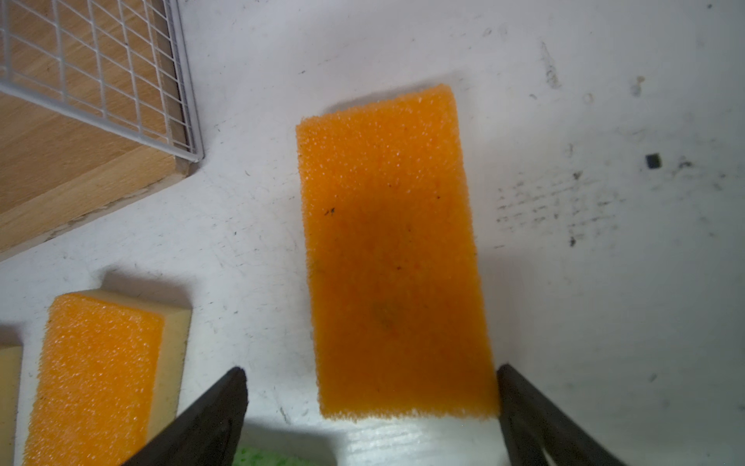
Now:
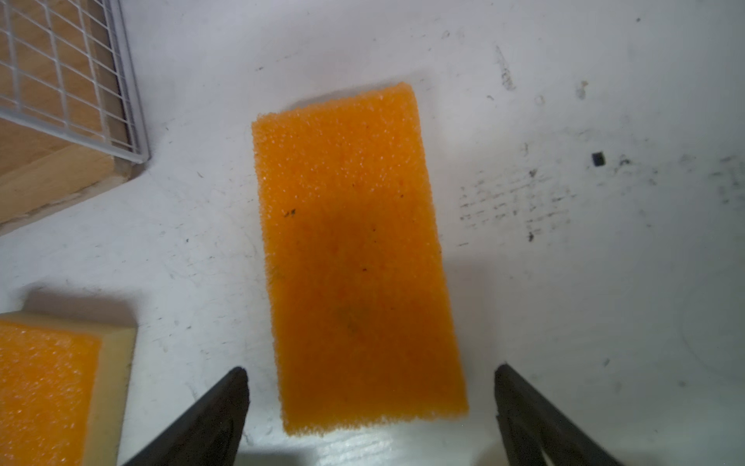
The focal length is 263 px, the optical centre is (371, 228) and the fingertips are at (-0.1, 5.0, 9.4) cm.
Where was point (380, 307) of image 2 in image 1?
[413, 305]
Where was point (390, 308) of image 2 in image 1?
[424, 306]
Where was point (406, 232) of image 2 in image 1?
[442, 233]
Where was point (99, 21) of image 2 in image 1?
[163, 33]
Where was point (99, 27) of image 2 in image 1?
[163, 39]
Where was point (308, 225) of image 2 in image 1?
[346, 223]
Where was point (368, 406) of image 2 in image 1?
[399, 398]
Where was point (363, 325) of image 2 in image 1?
[397, 320]
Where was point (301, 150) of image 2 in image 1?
[341, 151]
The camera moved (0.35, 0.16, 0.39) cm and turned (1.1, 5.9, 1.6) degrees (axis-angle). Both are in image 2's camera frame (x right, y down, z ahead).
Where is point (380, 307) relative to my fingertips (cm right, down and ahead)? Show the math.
Same point in image 1: (413, 305)
Lens distortion: small
Without the rotation = (413, 305) rotated by (-1.1, -5.9, -1.6) degrees = (388, 309)
Shift in x = 388 − 380 = 8 px, too small to triangulate
Estimated depth ≈ 9.5 cm
Right of the camera = (x − centre x) × depth / focal length = (380 − 371) × 9.5 / 263 = 0.3 cm
Down from the camera = (y − centre y) × depth / focal length = (307 − 228) × 9.5 / 263 = 2.9 cm
Offset = (right, down, depth) − fingertips = (0.3, 2.9, 9.5) − (-0.1, 5.0, 9.4) = (0.4, -2.1, 0.1) cm
Between the fingers? no
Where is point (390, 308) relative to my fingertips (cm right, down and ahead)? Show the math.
Same point in image 1: (424, 306)
Lens distortion: small
Without the rotation = (424, 306) rotated by (-1.1, -5.9, -1.6) degrees = (399, 309)
Shift in x = 399 − 390 = 9 px, too small to triangulate
Estimated depth ≈ 9.4 cm
Right of the camera ≈ 0.7 cm
Down from the camera ≈ 2.7 cm
Offset = (right, down, depth) − fingertips = (0.7, 2.7, 9.4) − (-0.1, 5.0, 9.4) = (0.8, -2.3, 0.0) cm
Between the fingers? no
